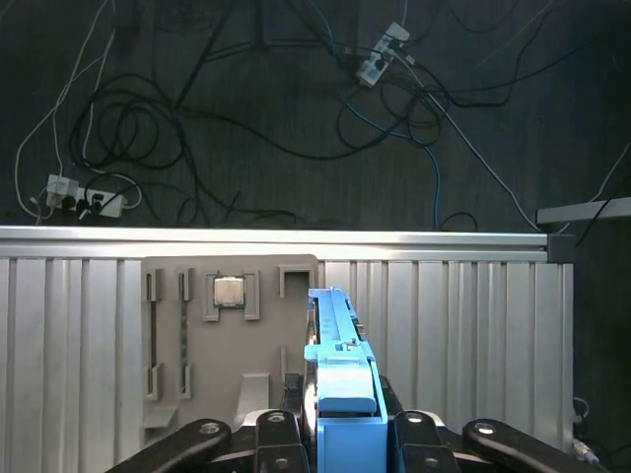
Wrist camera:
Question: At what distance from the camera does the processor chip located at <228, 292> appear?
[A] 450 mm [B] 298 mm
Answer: A

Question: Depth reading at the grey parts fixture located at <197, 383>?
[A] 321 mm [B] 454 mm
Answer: B

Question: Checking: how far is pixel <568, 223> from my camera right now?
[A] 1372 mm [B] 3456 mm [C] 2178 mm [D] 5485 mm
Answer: A

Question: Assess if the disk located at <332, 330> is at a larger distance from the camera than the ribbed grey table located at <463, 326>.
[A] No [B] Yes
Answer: A

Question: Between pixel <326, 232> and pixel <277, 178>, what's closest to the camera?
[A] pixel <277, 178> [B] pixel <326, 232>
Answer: B

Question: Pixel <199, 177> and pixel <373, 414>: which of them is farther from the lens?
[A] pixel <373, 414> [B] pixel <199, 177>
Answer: B

